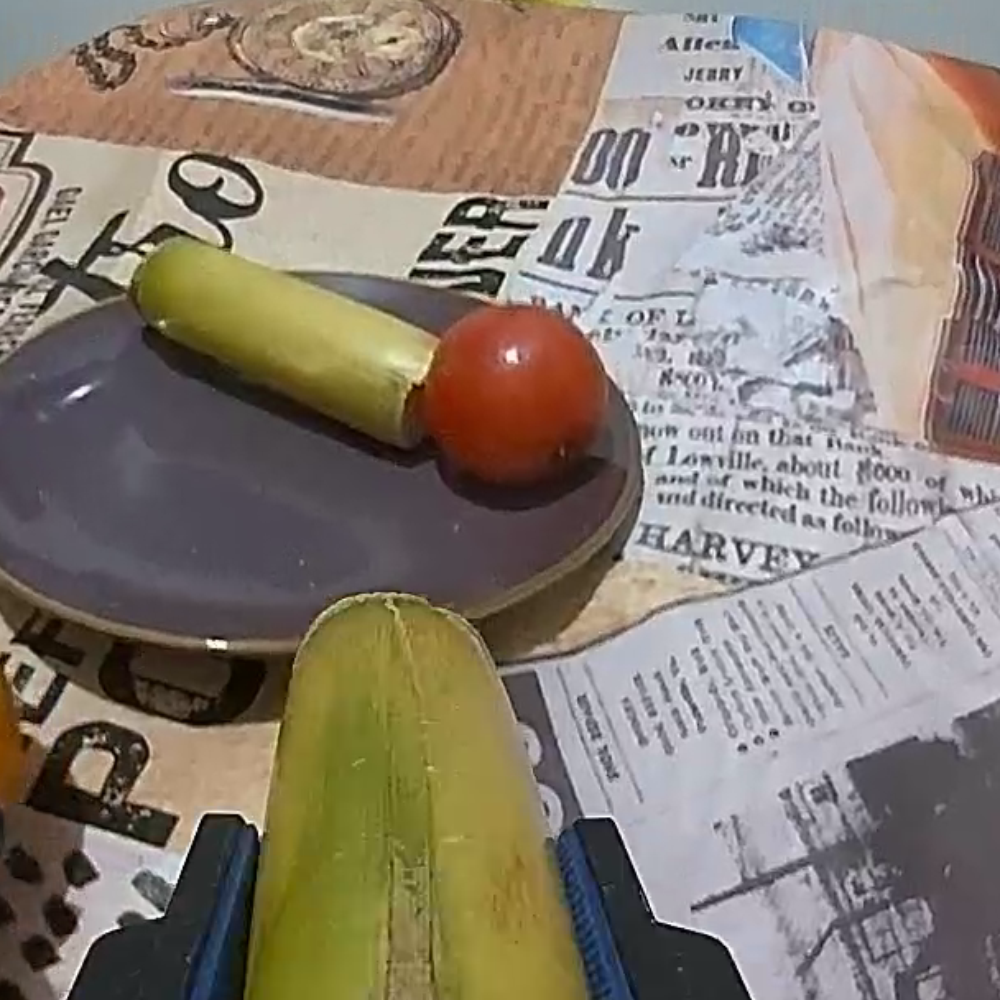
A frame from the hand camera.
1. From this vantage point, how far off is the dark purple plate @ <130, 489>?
about 28.0 centimetres
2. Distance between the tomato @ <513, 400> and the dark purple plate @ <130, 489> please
about 11.0 centimetres
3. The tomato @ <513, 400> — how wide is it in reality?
about 4.8 centimetres
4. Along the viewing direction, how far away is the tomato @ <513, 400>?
about 25.3 centimetres
